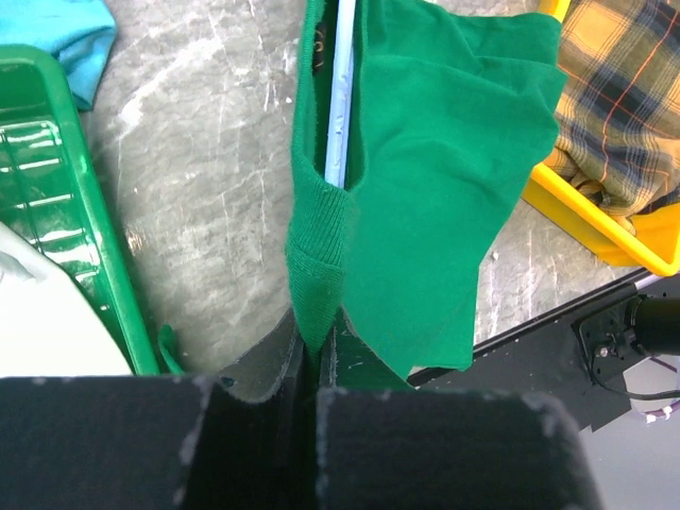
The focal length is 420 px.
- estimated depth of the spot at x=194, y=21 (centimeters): 32.7
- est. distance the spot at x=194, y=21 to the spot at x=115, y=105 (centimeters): 9.5
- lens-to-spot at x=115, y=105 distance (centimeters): 29.8
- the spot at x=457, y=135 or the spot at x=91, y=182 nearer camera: spot at x=91, y=182
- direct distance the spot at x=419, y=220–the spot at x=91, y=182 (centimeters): 22.6
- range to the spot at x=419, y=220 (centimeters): 33.1
